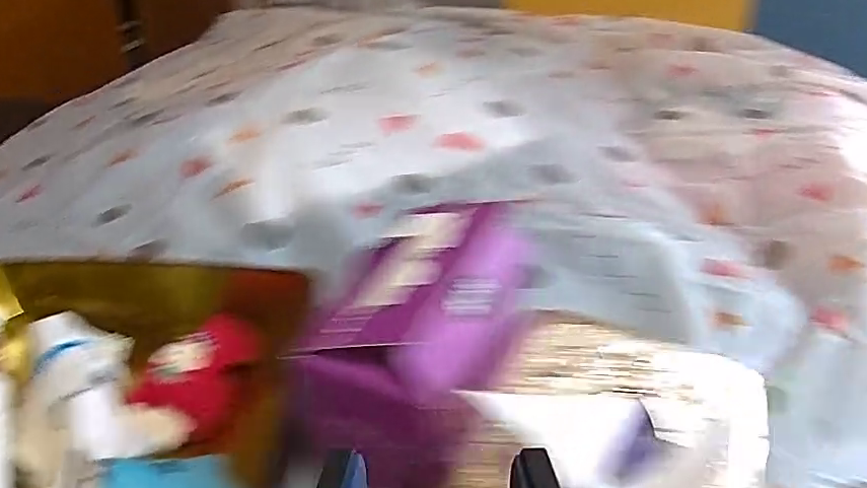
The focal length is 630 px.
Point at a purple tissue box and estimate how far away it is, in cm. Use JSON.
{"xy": [425, 320], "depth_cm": 21.5}
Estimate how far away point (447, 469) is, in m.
0.225
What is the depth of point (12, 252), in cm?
48.6
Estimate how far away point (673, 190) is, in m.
0.593
